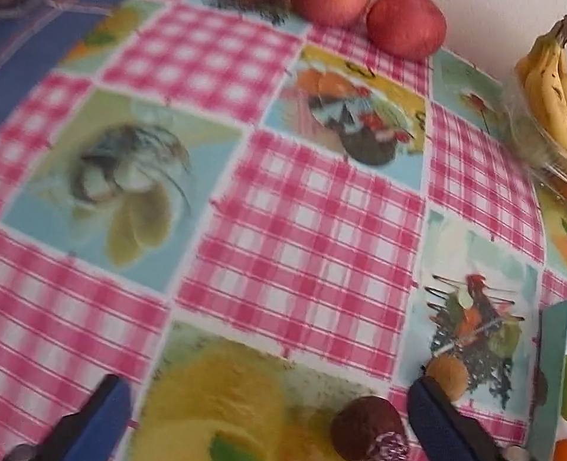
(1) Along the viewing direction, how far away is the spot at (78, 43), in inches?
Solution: 9.3 inches.
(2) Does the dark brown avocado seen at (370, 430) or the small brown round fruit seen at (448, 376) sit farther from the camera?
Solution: The small brown round fruit.
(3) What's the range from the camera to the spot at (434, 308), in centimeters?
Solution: 20.3 centimeters.
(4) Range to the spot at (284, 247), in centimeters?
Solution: 19.6 centimeters.
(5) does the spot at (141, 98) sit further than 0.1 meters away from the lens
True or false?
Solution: True.
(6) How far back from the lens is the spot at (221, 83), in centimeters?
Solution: 23.6 centimeters.
